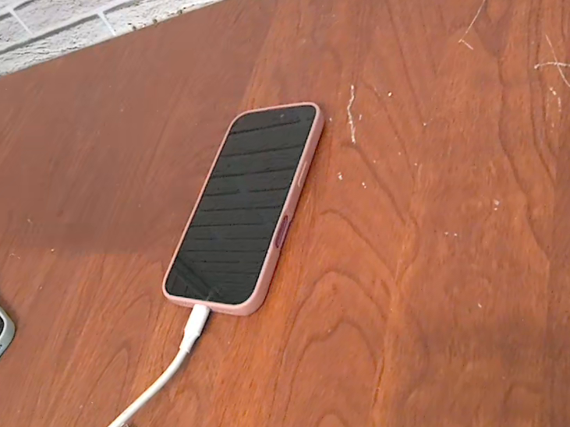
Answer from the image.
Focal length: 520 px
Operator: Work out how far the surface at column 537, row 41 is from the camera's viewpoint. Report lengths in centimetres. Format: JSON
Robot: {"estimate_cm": 33.6}
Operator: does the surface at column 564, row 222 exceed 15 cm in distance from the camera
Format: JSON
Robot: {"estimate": true}
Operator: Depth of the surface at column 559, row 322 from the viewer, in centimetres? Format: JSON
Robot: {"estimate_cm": 24.0}
